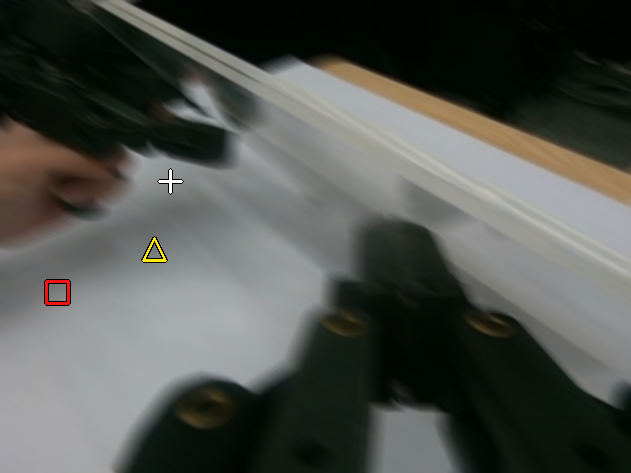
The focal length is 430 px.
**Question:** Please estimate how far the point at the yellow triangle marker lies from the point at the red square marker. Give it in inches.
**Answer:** About 3.0 in.

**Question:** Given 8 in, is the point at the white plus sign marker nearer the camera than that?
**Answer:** No

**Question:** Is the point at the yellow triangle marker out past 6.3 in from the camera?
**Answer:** Yes

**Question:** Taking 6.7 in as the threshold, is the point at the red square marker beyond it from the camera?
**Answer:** Yes

